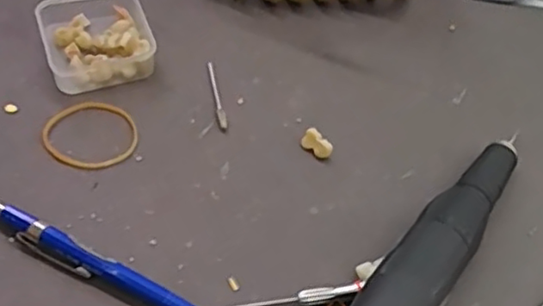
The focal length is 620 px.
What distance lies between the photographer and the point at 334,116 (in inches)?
13.14

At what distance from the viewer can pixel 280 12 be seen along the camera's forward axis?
38.2cm

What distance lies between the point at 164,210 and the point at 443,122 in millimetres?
155

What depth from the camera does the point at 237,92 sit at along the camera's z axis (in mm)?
333

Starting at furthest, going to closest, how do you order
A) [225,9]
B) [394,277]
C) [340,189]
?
[225,9], [340,189], [394,277]

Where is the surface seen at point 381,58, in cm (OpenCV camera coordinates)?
(6.3, -5.5, 36.5)

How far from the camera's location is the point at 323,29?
37.7cm

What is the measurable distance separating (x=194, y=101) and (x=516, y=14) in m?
0.213

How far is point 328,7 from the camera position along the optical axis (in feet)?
1.269

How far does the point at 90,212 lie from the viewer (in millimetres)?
277

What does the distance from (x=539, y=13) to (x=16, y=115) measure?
12.41 inches

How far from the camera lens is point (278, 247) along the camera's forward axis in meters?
0.273

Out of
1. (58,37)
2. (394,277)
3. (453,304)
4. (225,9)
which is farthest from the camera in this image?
(225,9)

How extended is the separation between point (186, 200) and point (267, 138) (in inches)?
2.23

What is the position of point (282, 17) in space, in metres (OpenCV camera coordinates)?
(0.007, -0.082, 0.380)

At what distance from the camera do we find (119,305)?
0.828 feet

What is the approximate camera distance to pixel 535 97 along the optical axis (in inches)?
13.69

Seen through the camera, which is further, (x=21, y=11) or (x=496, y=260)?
(x=21, y=11)

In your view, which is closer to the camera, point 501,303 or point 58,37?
point 501,303

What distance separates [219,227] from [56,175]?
81mm

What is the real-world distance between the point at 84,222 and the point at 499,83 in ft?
0.771

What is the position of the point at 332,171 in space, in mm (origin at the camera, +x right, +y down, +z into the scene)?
(30, 9, 308)

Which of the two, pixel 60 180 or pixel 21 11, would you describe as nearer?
pixel 60 180
